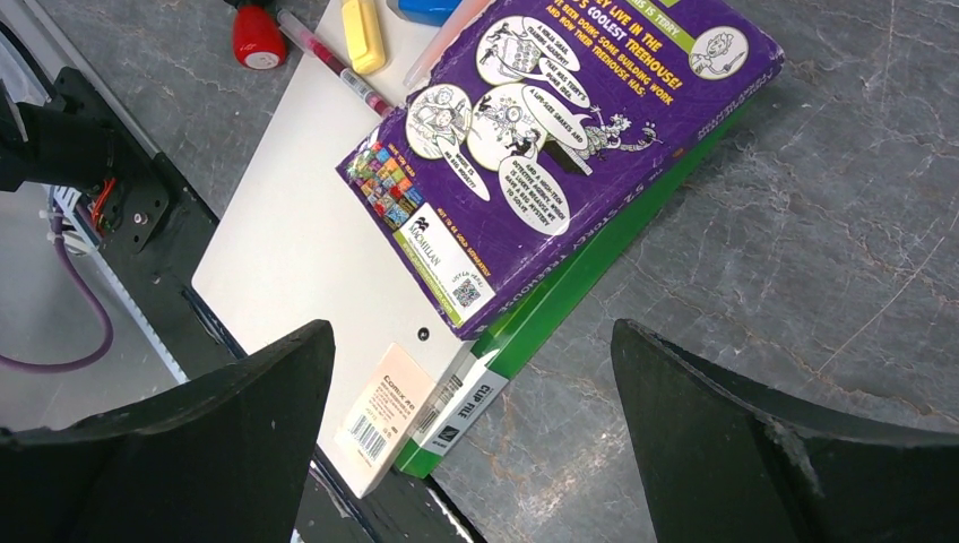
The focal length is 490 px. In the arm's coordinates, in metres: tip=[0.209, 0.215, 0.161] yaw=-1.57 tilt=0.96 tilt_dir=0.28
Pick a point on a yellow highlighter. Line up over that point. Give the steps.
Yellow highlighter: pixel (364, 48)
Where the gripper would land: (567, 307)
Error right in the image ~ -0.126 m
Error up in the image ~ 0.166 m
Image right, in the arm's axes = (cos(yaw), sin(yaw)) = (cos(-1.57), sin(-1.57)) = (0.001, -1.000)
Image up, in the arm's axes = (-sin(yaw), cos(yaw)) = (1.000, 0.001)
Move = error right * image right + error up * image up = -0.126 * (0.001, -1.000) + 0.166 * (1.000, 0.001) = (0.166, 0.126) m
New position = tip + move = (0.209, 0.215) + (0.166, 0.126) = (0.375, 0.341) m
Length of the move = sqrt(0.166**2 + 0.126**2) = 0.208 m
Lined up before the move (within 0.02 m)? 0.208 >= 0.02, so no
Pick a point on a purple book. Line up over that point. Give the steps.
Purple book: pixel (580, 87)
Where the gripper would land: (567, 307)
Error right in the image ~ 0.017 m
Error up in the image ~ 0.109 m
Image right, in the arm's axes = (cos(yaw), sin(yaw)) = (cos(-1.57), sin(-1.57)) = (0.001, -1.000)
Image up, in the arm's axes = (-sin(yaw), cos(yaw)) = (1.000, 0.001)
Move = error right * image right + error up * image up = 0.017 * (0.001, -1.000) + 0.109 * (1.000, 0.001) = (0.109, -0.017) m
New position = tip + move = (0.209, 0.215) + (0.109, -0.017) = (0.318, 0.198) m
Length of the move = sqrt(0.109**2 + (-0.017)**2) = 0.110 m
Lined up before the move (within 0.02 m)? 0.110 >= 0.02, so no
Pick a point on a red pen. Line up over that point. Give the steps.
Red pen: pixel (294, 28)
Where the gripper would land: (567, 307)
Error right in the image ~ -0.201 m
Error up in the image ~ 0.203 m
Image right, in the arm's axes = (cos(yaw), sin(yaw)) = (cos(-1.57), sin(-1.57)) = (0.001, -1.000)
Image up, in the arm's axes = (-sin(yaw), cos(yaw)) = (1.000, 0.001)
Move = error right * image right + error up * image up = -0.201 * (0.001, -1.000) + 0.203 * (1.000, 0.001) = (0.203, 0.201) m
New position = tip + move = (0.209, 0.215) + (0.203, 0.201) = (0.412, 0.416) m
Length of the move = sqrt(0.203**2 + 0.201**2) = 0.286 m
Lined up before the move (within 0.02 m)? 0.286 >= 0.02, so no
